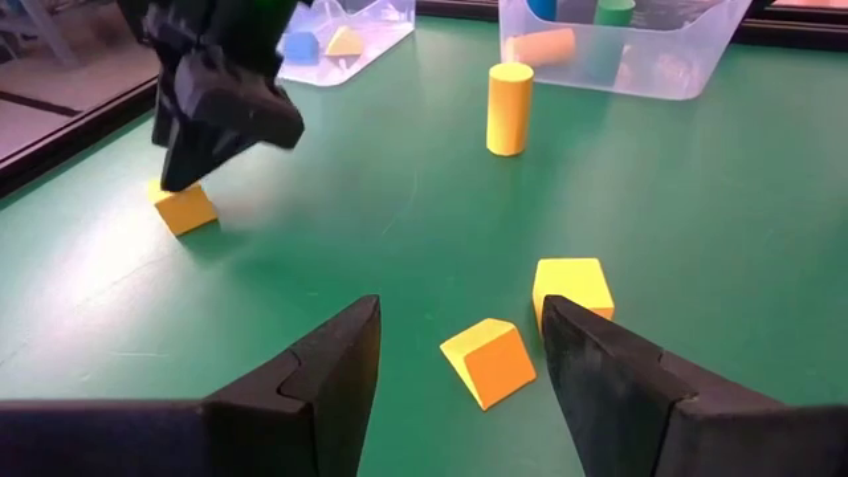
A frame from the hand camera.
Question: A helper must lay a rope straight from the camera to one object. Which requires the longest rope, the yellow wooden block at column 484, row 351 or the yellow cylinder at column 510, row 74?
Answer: The yellow cylinder.

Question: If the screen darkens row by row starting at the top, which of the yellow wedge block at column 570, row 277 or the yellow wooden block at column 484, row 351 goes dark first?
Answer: The yellow wedge block.

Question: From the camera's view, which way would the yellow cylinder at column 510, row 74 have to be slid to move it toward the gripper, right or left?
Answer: Left.

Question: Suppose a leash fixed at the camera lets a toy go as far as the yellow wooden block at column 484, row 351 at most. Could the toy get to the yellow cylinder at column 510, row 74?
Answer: No.

